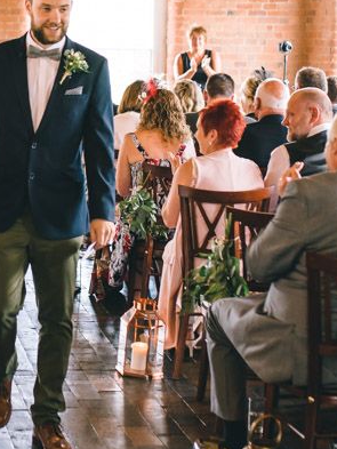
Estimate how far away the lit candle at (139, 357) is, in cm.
476.2
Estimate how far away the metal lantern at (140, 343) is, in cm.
476.6
